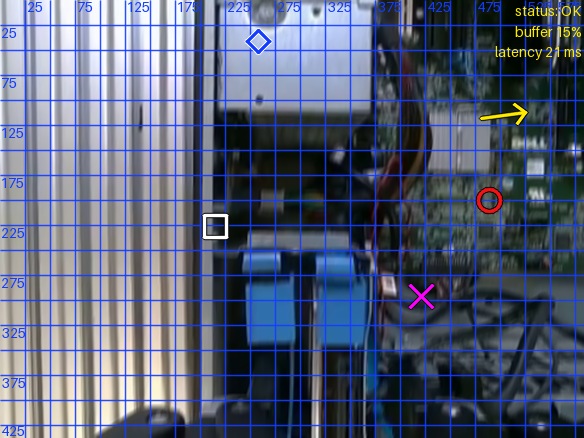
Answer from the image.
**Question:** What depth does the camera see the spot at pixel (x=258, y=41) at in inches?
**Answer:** about 8 inches

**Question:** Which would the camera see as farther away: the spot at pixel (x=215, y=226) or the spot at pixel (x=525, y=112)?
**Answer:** the spot at pixel (x=525, y=112)

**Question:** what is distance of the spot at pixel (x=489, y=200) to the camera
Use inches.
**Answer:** about 14 inches

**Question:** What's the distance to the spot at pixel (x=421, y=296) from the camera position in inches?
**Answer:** about 14 inches

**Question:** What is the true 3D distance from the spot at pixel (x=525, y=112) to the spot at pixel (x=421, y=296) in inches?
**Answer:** about 6 inches

